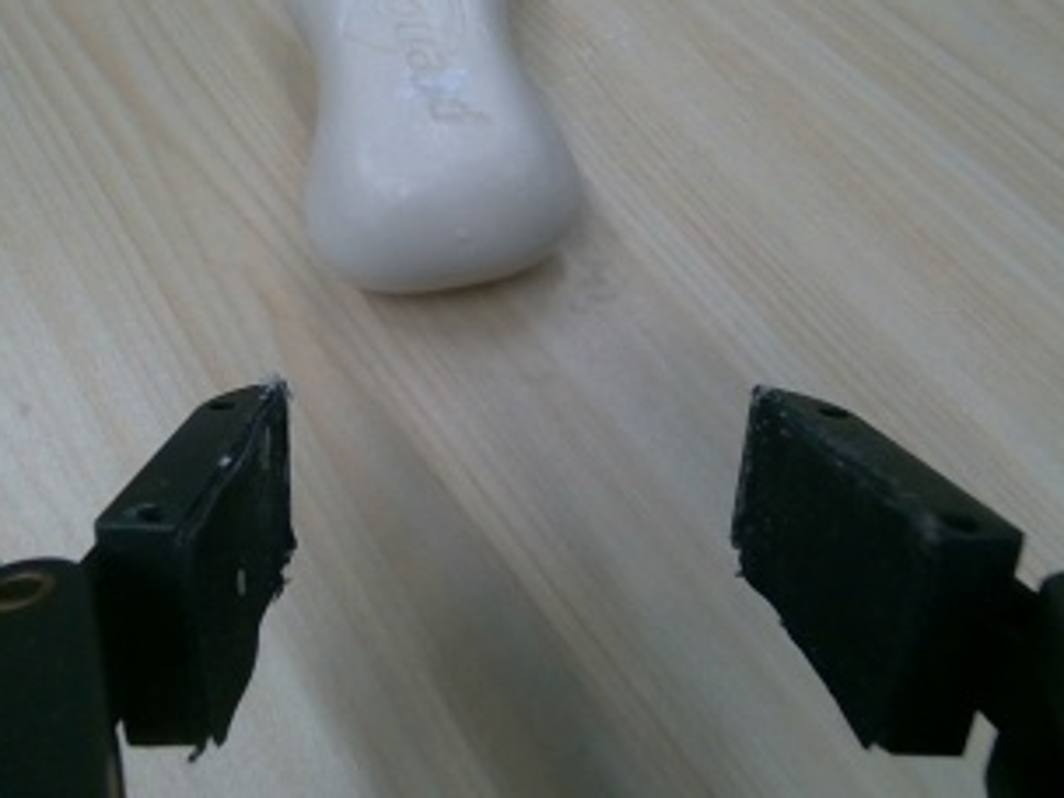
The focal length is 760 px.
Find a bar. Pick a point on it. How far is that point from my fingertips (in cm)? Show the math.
Where the fingertips would meet: pixel (500, 422), depth ~ 11.2 cm
Bar: pixel (435, 117), depth ~ 13.3 cm
Forward = object depth - fingertip depth = 13.3 - 11.2 = 2.1 cm
Right of the fingertips ~ -1.0 cm
Down from the fingertips ~ -5.2 cm
Distance = sqrt(forward**2 + right**2 + down**2) = sqrt(2.1**2 + (-1.0)**2 + (-5.2)**2) = 5.7 cm
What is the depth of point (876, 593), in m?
0.072
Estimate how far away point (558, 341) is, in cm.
15.3
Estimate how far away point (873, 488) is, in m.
0.073
